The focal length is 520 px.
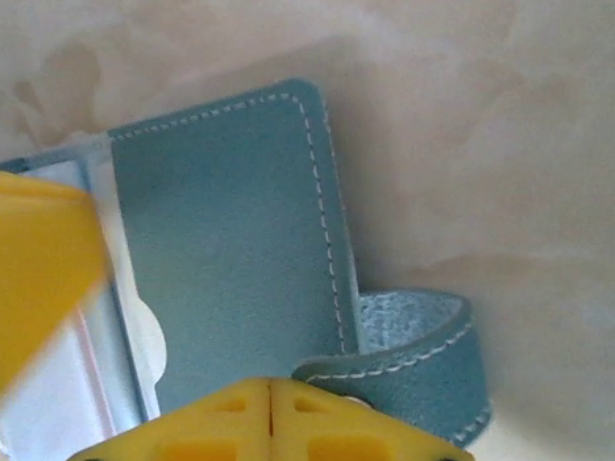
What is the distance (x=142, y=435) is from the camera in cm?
6.9

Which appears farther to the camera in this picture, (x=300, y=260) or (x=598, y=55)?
(x=300, y=260)

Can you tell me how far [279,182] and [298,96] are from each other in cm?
1.7

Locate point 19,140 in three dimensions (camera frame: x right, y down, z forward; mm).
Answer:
(-88, -28, 150)

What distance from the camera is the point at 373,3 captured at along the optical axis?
0.092 meters

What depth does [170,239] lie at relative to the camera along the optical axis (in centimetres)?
12.0

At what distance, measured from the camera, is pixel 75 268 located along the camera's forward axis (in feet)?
0.291

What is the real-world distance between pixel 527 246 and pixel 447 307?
17mm

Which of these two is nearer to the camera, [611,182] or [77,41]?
[611,182]

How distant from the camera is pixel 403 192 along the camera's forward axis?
98 mm

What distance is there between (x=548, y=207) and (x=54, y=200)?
0.084 meters

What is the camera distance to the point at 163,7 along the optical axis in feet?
0.371

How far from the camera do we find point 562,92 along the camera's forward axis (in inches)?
3.22

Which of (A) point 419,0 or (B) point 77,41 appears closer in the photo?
(A) point 419,0

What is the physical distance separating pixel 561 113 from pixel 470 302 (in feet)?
0.117

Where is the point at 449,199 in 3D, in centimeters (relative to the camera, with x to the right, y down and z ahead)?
(2.5, -0.6, 9.4)

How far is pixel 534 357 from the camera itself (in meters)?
0.094

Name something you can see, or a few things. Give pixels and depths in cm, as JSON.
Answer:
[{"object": "curled snap strap", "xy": [423, 349], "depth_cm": 8.9}]
